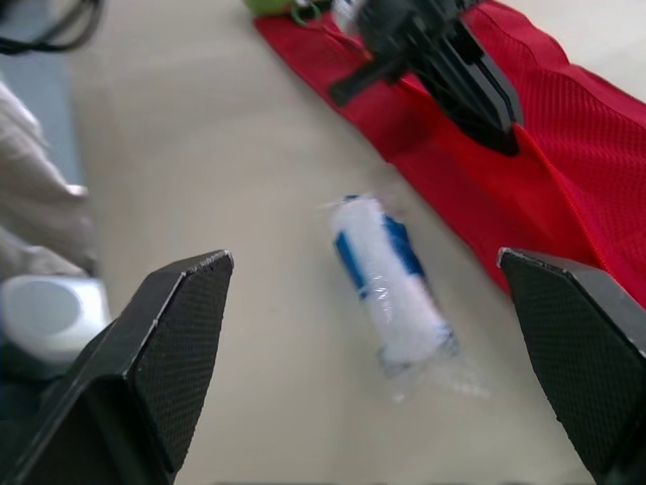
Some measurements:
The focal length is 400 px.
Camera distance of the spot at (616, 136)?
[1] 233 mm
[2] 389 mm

1

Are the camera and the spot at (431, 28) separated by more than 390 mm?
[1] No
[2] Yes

1

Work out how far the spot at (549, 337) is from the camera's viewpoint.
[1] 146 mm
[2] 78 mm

2

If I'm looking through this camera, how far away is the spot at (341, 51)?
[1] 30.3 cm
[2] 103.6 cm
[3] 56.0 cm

1

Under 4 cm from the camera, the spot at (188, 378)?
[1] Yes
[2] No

2

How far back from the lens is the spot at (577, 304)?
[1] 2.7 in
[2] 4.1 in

1

